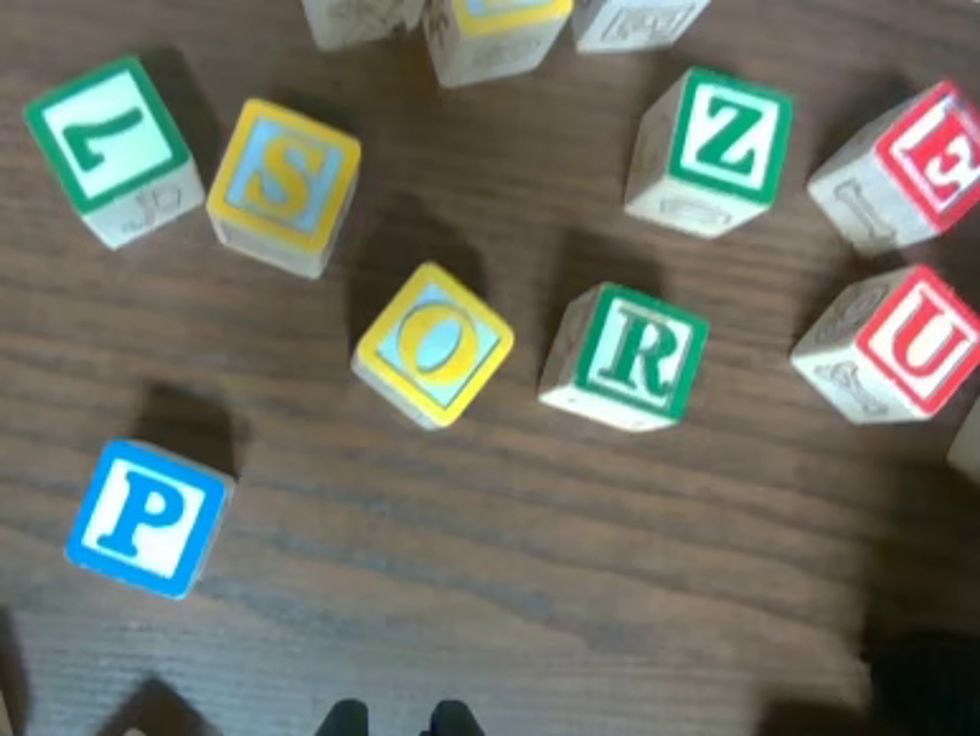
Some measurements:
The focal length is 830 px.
Prompt: If someone pokes the left side of the blue-bordered wooden cube at x=158, y=498 from the camera's perspective, does it slide closer or farther with respect to the yellow block at x=432, y=346?
Response: Closer

Prompt: If this photo were mirrored top-to-bottom, would the yellow block at x=432, y=346 appear on the right or left of the blue-bordered wooden cube at x=158, y=498?
Response: Right

Prompt: A scanner reads this picture one horizontal line at a time, beginning with the bottom line. Which of the blue-bordered wooden cube at x=158, y=498 or the yellow block at x=432, y=346 does it reach first?
Response: The blue-bordered wooden cube

